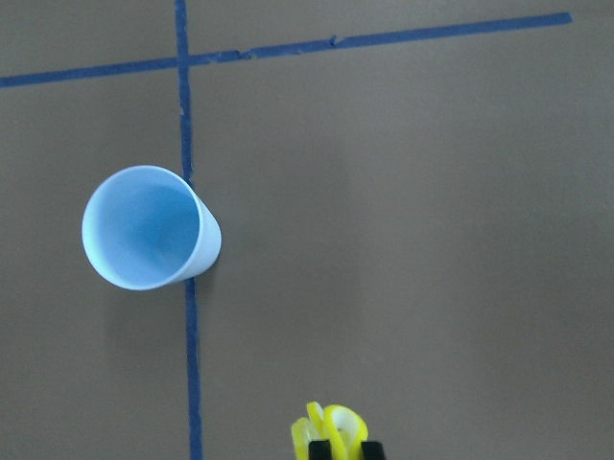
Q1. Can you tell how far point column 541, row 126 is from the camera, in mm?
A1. 347

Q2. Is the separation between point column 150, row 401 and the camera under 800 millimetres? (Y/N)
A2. Y

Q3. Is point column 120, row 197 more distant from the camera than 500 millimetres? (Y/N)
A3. N

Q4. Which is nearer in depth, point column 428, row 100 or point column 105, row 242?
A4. point column 105, row 242

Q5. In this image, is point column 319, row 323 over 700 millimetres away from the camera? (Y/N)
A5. N

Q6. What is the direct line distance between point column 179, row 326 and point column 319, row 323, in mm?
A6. 109

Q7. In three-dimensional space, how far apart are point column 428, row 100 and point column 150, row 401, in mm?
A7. 322

